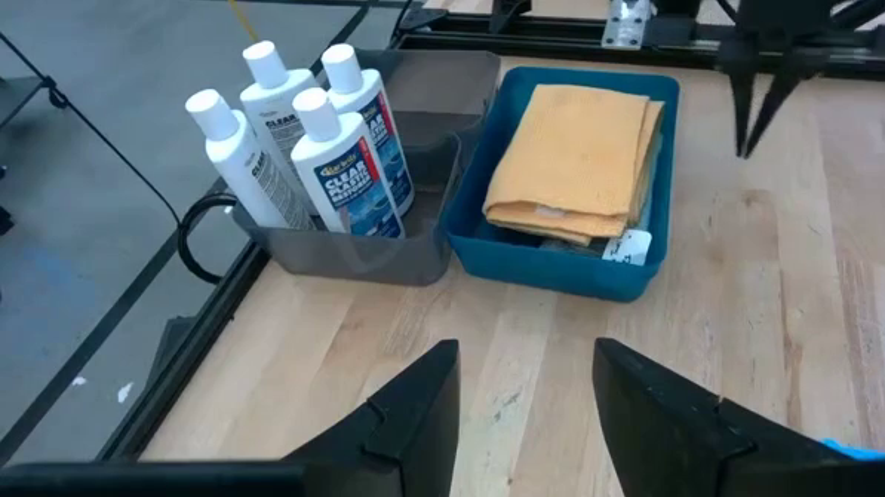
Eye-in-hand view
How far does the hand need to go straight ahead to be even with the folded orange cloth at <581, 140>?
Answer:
37.6 centimeters
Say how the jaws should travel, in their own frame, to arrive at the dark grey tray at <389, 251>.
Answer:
8.9 centimeters to the left, then 7.2 centimeters down, then 30.1 centimeters forward
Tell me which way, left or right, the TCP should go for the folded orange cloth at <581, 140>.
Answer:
right
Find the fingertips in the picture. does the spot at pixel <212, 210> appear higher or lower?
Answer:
higher
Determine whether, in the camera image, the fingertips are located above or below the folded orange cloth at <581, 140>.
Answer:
below
